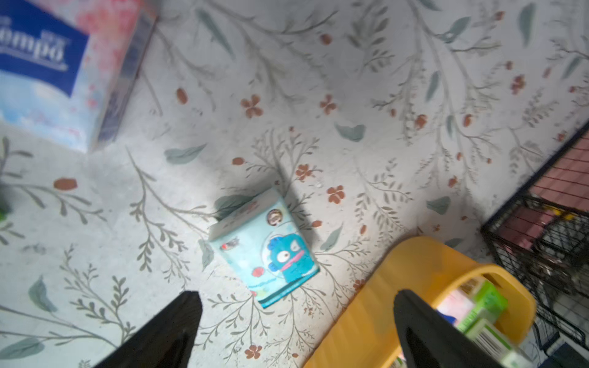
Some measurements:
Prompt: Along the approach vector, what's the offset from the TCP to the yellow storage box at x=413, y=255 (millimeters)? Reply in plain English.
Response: The axial distance from the jaws to the yellow storage box at x=413, y=255 is 76 mm.

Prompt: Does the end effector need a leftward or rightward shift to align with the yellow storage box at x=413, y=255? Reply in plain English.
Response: Horizontally, the yellow storage box at x=413, y=255 is offset from the gripper to the right.

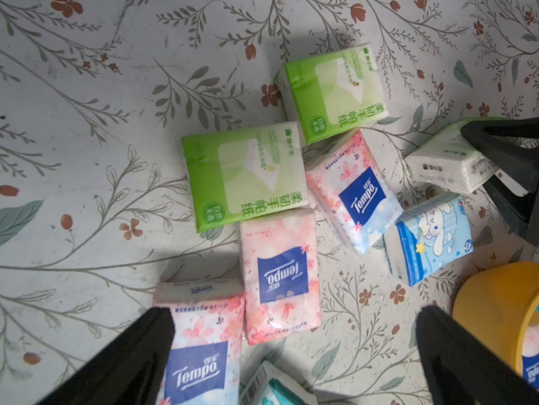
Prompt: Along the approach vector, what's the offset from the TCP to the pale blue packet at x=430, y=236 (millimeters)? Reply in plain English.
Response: The axial distance from the jaws to the pale blue packet at x=430, y=236 is 105 mm.

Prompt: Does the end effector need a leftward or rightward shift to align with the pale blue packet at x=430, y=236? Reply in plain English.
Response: Horizontally, the pale blue packet at x=430, y=236 is offset from the gripper to the right.

